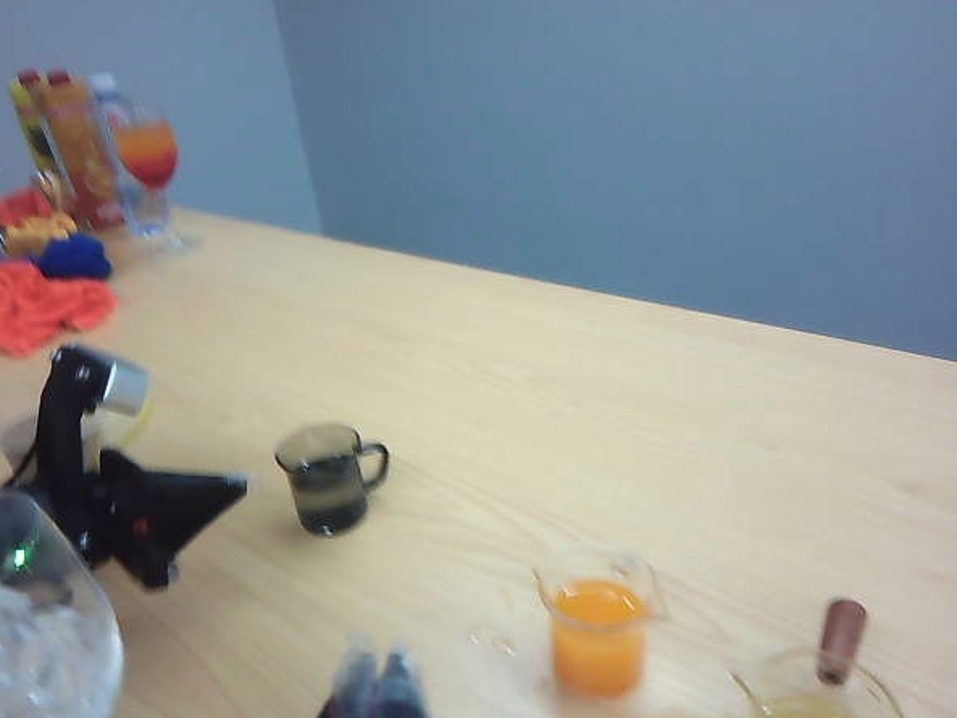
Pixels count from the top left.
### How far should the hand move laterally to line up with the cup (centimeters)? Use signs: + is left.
+7.9

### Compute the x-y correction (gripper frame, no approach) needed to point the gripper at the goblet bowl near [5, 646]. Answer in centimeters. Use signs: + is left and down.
+14.3, +12.4

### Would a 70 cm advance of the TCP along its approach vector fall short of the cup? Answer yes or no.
No

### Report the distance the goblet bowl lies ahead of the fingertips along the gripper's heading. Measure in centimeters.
10.0

